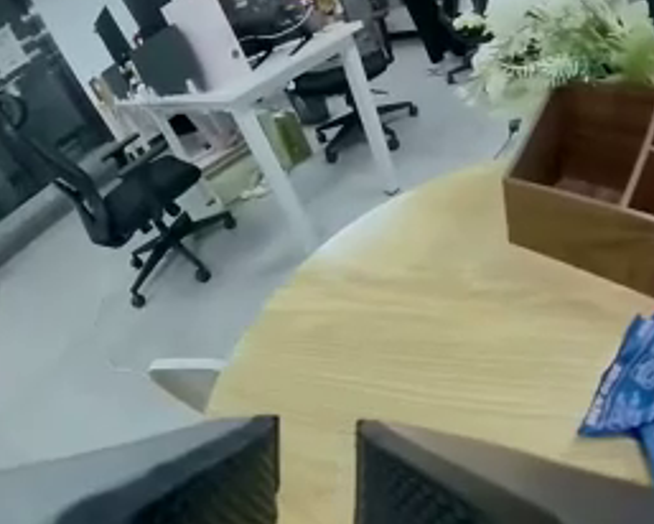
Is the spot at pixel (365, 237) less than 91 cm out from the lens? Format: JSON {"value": true}
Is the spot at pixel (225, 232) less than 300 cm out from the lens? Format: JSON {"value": true}
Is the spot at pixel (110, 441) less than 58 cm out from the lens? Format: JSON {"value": false}
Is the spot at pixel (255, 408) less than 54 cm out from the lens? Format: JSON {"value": true}
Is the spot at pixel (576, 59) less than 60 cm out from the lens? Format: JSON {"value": true}
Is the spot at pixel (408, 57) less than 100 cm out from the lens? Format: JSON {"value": false}
